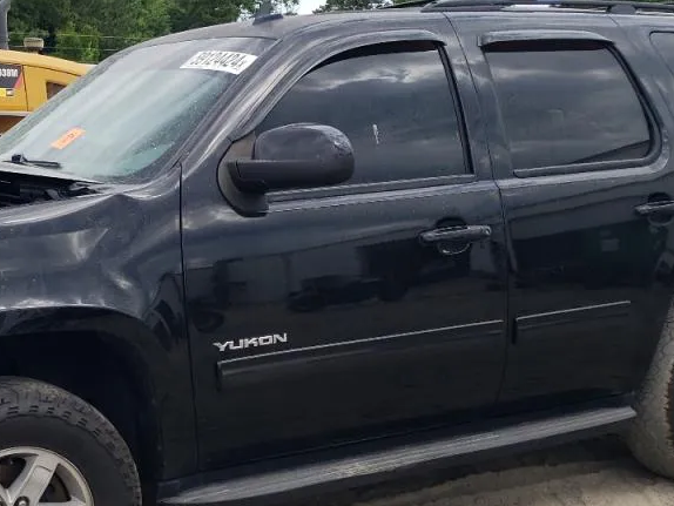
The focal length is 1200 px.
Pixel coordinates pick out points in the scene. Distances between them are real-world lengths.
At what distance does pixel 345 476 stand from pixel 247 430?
40 centimetres

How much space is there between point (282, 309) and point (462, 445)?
0.96m

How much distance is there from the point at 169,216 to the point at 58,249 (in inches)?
15.5

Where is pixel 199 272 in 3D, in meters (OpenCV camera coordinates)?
(-0.44, 0.06, 3.80)

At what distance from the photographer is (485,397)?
14.7 ft

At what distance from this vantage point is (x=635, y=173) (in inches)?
191

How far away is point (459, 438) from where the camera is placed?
14.7ft

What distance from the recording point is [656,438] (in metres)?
5.02

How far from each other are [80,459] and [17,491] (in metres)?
0.21

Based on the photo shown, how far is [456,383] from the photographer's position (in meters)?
4.38

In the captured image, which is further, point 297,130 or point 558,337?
point 558,337

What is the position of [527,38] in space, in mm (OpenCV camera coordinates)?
(739, -837, 4809)

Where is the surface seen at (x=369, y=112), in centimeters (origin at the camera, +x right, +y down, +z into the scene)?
(11, -50, 434)

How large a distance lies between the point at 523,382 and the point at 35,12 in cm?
4240

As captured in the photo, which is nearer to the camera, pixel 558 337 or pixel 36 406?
pixel 36 406

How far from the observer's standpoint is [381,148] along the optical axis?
431 cm

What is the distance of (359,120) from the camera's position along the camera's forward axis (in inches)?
170

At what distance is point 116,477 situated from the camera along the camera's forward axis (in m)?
3.64

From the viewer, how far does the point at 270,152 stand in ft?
12.6

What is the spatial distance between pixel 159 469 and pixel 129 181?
3.12 ft
